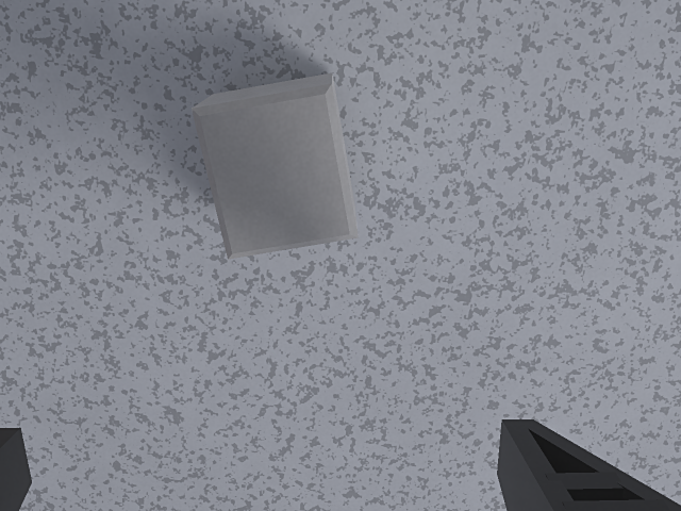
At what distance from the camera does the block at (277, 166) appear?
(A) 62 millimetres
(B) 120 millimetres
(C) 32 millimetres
(B)
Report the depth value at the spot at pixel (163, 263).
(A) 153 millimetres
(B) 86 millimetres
(A)
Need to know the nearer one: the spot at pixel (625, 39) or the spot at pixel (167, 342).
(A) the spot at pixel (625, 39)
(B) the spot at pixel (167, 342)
(A)
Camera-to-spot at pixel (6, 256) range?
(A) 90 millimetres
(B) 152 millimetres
(B)
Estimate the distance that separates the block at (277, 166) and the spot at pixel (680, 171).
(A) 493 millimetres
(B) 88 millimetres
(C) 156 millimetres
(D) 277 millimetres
(B)
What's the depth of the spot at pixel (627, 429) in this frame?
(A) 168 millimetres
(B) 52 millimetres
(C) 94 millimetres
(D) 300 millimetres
(A)
